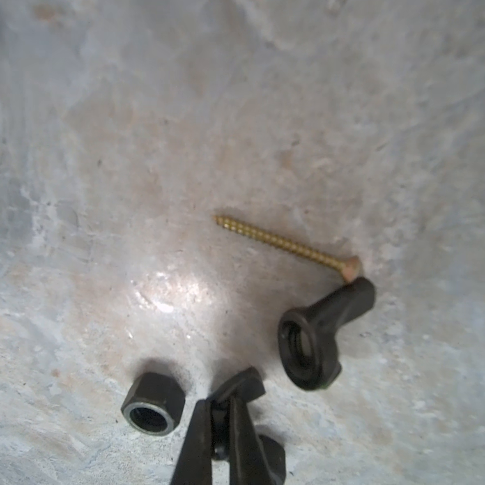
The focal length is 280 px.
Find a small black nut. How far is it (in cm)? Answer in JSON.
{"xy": [152, 408], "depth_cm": 10.1}
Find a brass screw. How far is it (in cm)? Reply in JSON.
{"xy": [349, 268], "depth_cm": 7.1}
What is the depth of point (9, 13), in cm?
6.0
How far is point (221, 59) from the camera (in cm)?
5.8
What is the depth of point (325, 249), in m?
0.074
